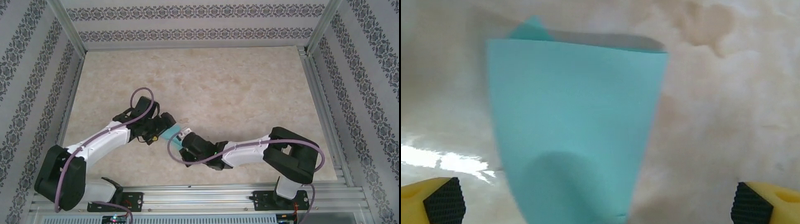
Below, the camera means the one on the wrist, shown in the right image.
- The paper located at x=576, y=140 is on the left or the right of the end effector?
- left
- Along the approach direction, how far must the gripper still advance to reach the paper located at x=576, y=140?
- 2.3 inches
